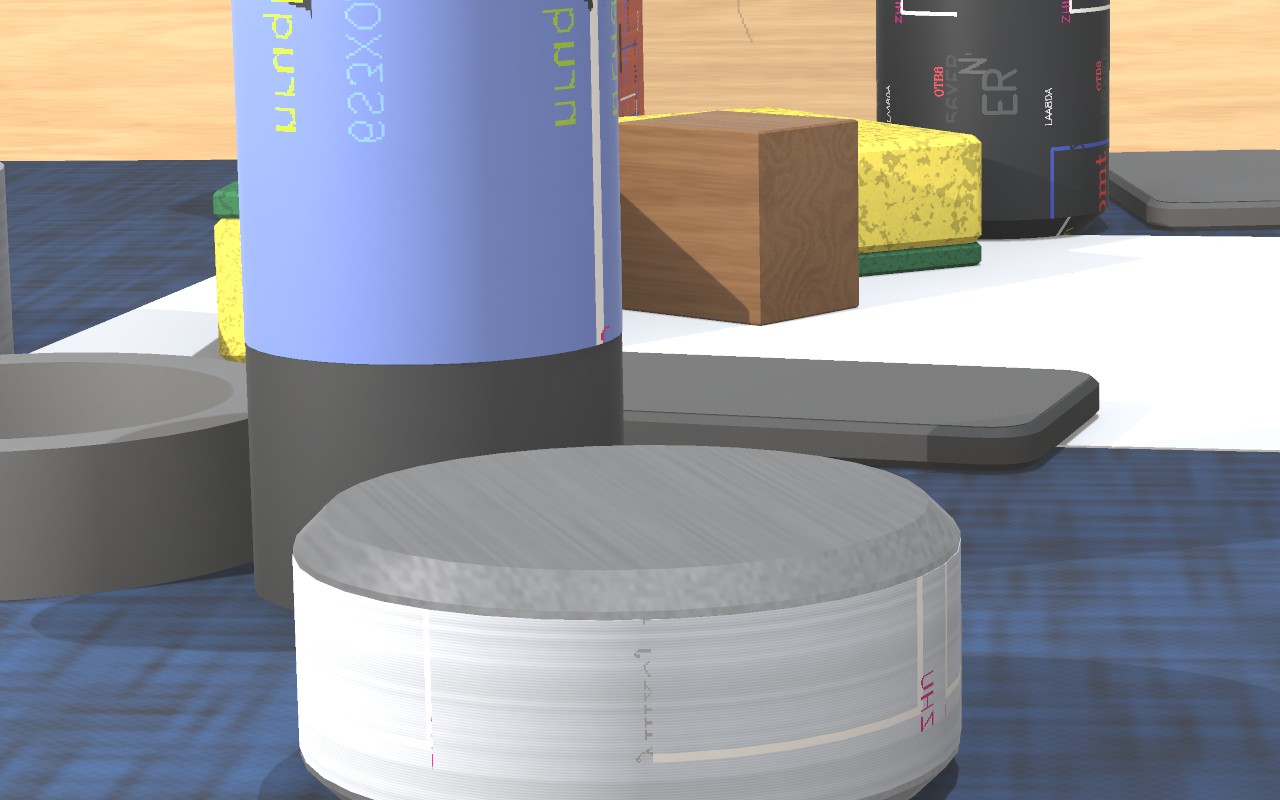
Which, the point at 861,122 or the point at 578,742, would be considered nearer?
the point at 578,742

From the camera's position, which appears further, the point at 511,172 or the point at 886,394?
the point at 886,394

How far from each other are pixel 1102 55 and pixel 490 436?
18.48 inches

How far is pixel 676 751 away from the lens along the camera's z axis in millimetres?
392

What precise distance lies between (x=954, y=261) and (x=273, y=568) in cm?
38.9

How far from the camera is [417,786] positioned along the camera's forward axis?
40.1 centimetres

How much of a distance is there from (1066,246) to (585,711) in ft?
1.813

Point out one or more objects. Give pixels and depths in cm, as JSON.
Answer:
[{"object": "can", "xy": [629, 629], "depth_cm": 38.9}]

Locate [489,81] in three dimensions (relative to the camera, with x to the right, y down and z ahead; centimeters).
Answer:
(-2.2, -4.8, 50.2)

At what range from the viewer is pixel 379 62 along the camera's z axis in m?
0.500

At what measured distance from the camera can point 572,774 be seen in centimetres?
39.3

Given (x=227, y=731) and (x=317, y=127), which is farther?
(x=317, y=127)

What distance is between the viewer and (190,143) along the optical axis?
125.7 centimetres

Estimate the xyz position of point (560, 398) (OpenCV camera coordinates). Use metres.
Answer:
(-0.012, 0.000, 0.517)

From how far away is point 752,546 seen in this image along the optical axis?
403 mm

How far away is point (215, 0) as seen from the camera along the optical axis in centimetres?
124.6

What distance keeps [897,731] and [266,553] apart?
15.2 centimetres

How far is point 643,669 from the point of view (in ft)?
1.280
